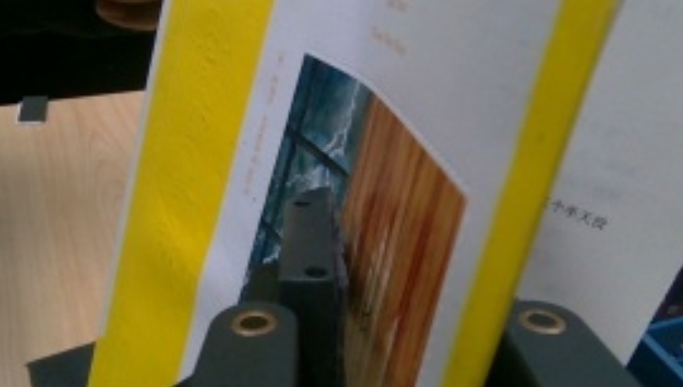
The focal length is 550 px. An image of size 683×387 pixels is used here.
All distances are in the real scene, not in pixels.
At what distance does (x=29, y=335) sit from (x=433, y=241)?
275mm

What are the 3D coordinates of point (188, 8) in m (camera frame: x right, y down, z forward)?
(-0.043, -0.051, 0.151)

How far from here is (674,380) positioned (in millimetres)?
187

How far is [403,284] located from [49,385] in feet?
0.656

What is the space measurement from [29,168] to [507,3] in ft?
1.322

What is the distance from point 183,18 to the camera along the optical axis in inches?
5.99

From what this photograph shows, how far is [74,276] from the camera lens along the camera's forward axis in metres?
0.311

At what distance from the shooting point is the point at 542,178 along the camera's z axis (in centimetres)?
6.6

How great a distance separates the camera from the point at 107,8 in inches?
8.96

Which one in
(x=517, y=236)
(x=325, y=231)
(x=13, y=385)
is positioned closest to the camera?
(x=517, y=236)

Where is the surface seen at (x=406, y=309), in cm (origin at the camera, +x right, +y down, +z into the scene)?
(0.9, 1.6, 7.5)

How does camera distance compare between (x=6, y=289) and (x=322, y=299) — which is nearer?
(x=322, y=299)

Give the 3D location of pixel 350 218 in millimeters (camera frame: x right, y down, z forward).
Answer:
(1, 4, 96)

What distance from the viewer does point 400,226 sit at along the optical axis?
80mm

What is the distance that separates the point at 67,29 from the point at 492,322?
0.250 metres

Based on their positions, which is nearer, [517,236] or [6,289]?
[517,236]

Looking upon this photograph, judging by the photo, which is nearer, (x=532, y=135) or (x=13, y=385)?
(x=532, y=135)

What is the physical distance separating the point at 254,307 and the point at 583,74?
5.1 centimetres

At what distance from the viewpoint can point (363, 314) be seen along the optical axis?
3.37 inches

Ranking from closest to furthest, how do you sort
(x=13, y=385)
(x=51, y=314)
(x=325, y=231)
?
(x=325, y=231) → (x=13, y=385) → (x=51, y=314)

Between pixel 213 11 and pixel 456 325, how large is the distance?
0.115 m

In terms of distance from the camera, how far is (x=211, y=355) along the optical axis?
6.3 cm

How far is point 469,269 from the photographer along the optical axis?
2.56 inches
